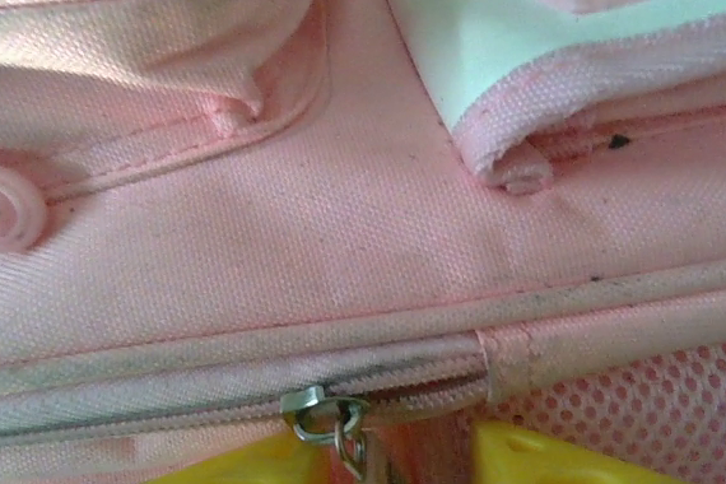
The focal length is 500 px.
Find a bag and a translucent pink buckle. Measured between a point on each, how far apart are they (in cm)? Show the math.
Bag: at (234, 213), depth ~ 9.9 cm
Translucent pink buckle: at (10, 203), depth ~ 9.4 cm
Difference across the image ~ 4.1 cm
Depth difference = 9.9 - 9.4 = 0.5 cm
Straight-line distance = sqrt(difference across the image**2 + depth difference**2) = sqrt(4.1**2 + 0.5**2) = 4.1 cm
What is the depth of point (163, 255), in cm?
9.7
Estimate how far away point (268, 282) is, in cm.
9.3
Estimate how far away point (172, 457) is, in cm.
9.7
